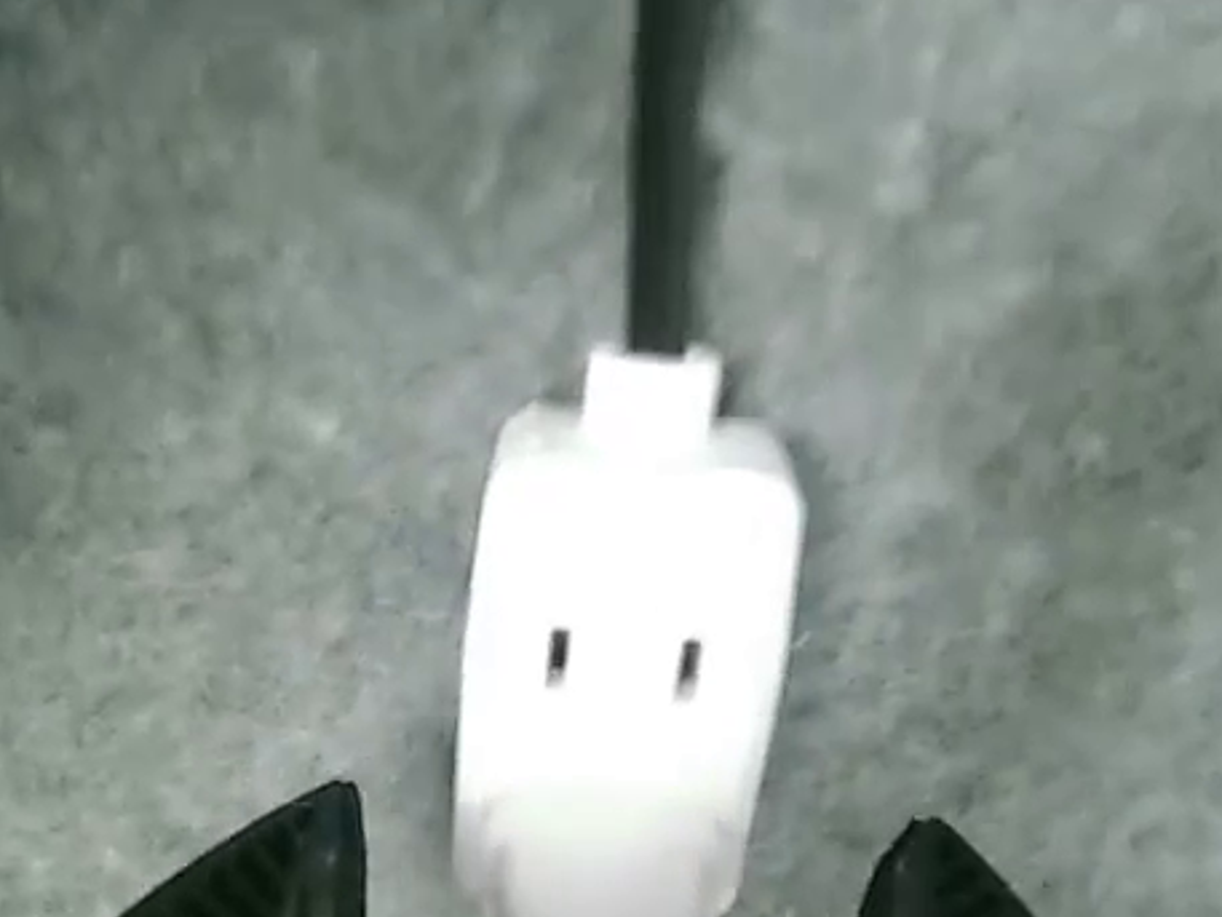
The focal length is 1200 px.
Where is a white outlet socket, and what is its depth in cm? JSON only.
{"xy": [624, 659], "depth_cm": 11.2}
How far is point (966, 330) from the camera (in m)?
0.112
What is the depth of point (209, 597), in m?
0.132
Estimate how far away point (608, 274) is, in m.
0.111
